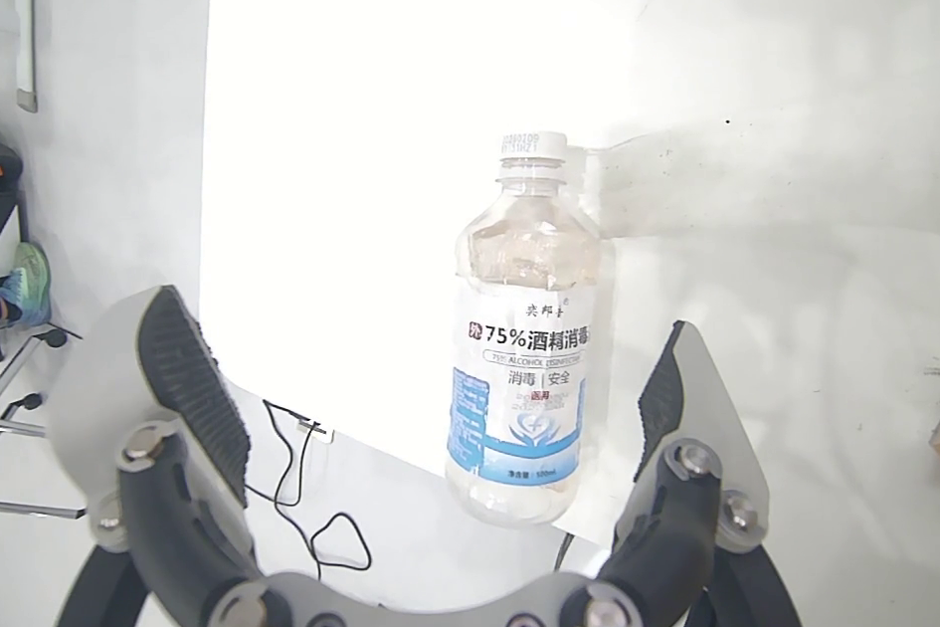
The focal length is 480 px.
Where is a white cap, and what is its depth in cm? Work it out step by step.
Location: (544, 142)
Opposite edges: (502, 143), (566, 147)
Apparent span = sqrt((566 - 502)^2 + (147 - 143)^2) = 64 px
Physical span: about 2.7 cm
Depth = focal length * physical span / apparent span = 480 * 2.7 / 64 = 20.2 cm
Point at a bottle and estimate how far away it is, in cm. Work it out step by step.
Location: (531, 255)
Opposite edges: (513, 526), (534, 132)
Apparent span = sqrt((534 - 513)^2 + (526 - 132)^2) = 395 px
Physical span: about 17.4 cm
Depth = focal length * physical span / apparent span = 480 * 17.4 / 395 = 21.1 cm
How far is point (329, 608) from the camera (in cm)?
6.1
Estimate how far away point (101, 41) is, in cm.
120.8
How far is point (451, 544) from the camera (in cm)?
107.3
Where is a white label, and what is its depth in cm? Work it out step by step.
Location: (522, 342)
Opposite edges: (514, 484), (525, 288)
Apparent span = sqrt((525 - 514)^2 + (484 - 288)^2) = 196 px
Physical span: about 8.9 cm
Depth = focal length * physical span / apparent span = 480 * 8.9 / 196 = 21.8 cm
